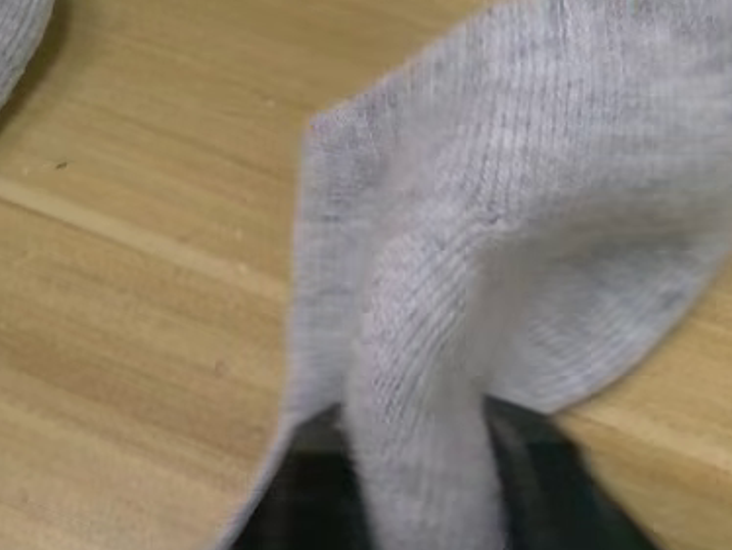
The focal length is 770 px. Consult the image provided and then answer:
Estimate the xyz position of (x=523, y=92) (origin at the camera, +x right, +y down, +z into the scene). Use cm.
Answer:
(1.9, -2.1, 9.2)

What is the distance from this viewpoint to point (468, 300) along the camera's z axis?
3.28 inches

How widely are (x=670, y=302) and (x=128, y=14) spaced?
11.6cm

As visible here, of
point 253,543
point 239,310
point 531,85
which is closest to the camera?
point 253,543

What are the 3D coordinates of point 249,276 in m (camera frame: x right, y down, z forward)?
(-0.020, 0.000, 0.128)

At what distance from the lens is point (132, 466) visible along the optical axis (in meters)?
0.112

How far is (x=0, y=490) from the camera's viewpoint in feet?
0.362

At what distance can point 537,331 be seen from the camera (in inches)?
3.96

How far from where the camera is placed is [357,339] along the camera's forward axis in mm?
86

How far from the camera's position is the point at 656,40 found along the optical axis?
9.8cm

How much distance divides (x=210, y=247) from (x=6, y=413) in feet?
0.139

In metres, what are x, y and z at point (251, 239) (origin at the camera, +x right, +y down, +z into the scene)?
(-0.020, -0.006, 0.132)

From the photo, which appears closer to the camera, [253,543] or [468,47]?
[253,543]

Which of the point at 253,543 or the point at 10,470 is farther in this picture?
the point at 10,470

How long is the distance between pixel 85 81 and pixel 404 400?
0.339ft

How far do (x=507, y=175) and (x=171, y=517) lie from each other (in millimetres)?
68

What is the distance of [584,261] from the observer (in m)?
0.101

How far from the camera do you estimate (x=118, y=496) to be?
0.110 meters

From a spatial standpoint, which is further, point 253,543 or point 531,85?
point 531,85

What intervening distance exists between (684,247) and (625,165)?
0.021m

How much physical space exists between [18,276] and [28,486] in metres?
0.037

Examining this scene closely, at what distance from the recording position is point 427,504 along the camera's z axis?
0.071 metres

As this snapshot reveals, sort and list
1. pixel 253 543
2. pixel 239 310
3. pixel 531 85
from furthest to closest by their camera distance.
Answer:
pixel 239 310
pixel 531 85
pixel 253 543
